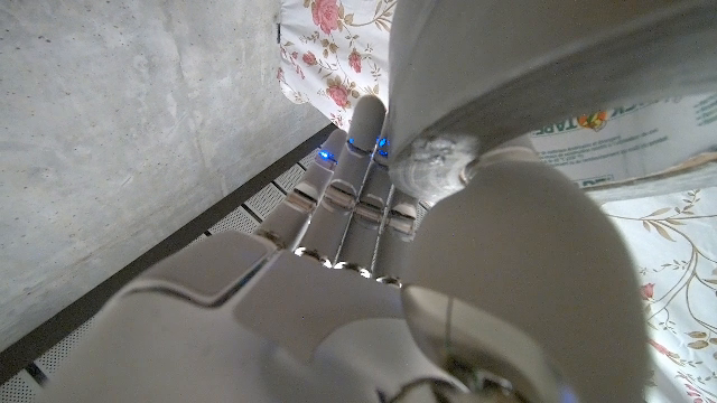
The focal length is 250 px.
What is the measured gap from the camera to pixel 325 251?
10.2 cm

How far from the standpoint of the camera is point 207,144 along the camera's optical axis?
0.928 meters

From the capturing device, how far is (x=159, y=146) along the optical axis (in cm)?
77.0

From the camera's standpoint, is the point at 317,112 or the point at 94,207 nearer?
the point at 94,207

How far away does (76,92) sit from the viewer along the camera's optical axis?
1.744 feet

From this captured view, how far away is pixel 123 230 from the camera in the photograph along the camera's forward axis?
0.856 metres

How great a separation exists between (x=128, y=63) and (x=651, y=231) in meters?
1.091

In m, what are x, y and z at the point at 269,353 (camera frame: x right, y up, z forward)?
(-0.019, -0.027, 0.052)

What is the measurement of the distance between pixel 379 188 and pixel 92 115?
80.7 cm

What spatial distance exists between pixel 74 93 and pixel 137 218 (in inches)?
18.17

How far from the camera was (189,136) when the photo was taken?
2.744 ft

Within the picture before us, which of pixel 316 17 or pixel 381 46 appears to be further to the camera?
pixel 316 17

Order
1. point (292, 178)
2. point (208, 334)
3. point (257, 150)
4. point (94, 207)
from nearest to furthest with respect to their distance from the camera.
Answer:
1. point (208, 334)
2. point (94, 207)
3. point (257, 150)
4. point (292, 178)

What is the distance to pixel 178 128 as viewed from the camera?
785 millimetres

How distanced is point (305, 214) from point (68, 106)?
0.768 m

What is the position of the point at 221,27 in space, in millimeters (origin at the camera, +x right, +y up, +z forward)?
(-396, 472, 696)

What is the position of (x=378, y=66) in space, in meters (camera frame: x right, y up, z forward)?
(0.034, 0.296, 0.555)

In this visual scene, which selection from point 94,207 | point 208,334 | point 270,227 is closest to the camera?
point 208,334

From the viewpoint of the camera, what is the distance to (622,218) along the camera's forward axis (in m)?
0.433

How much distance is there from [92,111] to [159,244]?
0.634 metres

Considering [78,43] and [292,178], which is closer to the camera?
[78,43]

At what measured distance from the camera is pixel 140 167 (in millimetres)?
761

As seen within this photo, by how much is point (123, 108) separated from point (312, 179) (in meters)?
0.795
